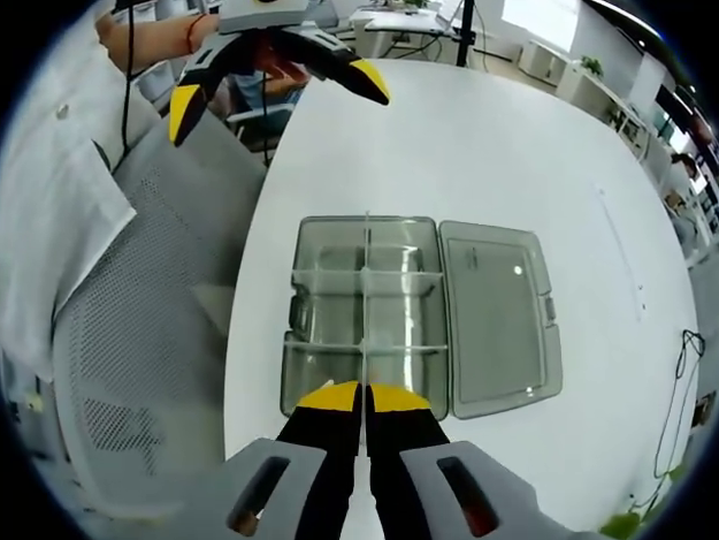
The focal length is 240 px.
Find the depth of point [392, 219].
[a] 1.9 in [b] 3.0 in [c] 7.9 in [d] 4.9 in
[c] 7.9 in
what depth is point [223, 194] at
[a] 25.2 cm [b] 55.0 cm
[a] 25.2 cm
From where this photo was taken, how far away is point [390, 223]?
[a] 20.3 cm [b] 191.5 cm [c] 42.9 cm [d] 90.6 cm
[a] 20.3 cm
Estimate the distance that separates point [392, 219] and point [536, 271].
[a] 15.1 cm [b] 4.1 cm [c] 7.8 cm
[a] 15.1 cm
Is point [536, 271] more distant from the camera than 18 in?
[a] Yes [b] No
[b] No
